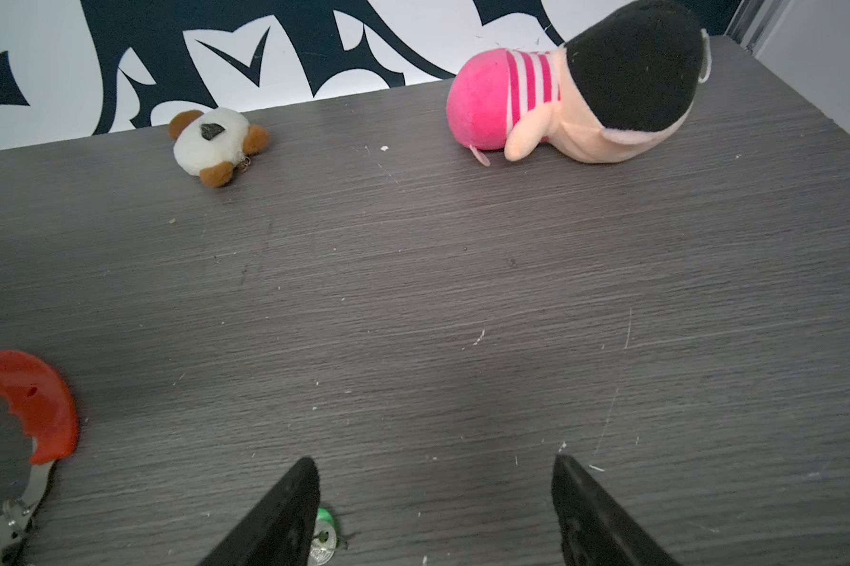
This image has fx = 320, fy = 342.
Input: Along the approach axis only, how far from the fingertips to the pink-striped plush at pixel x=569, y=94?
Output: About 20.9 cm
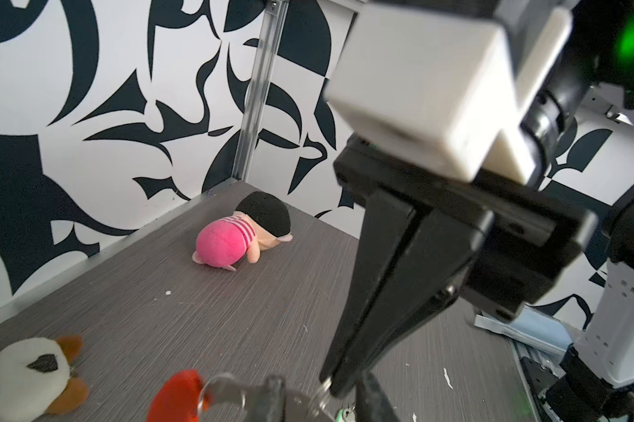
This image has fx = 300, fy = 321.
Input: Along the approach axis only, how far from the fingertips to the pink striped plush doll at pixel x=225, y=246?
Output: About 36.0 cm
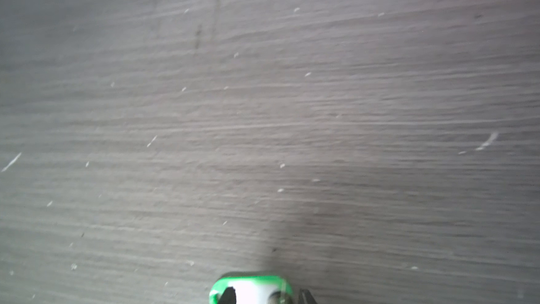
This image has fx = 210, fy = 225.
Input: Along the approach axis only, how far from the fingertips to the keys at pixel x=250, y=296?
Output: About 1.5 cm
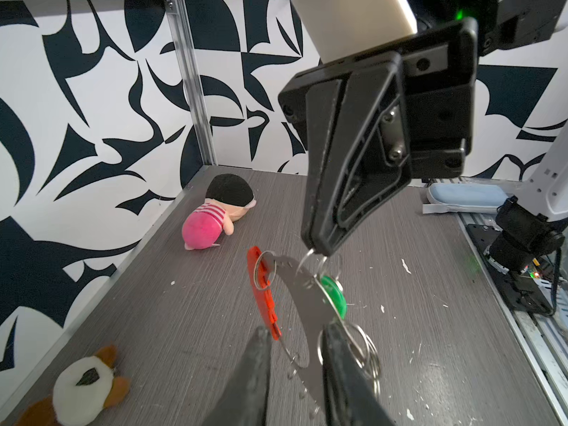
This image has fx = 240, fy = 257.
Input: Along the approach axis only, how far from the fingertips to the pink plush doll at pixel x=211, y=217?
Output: About 36.9 cm
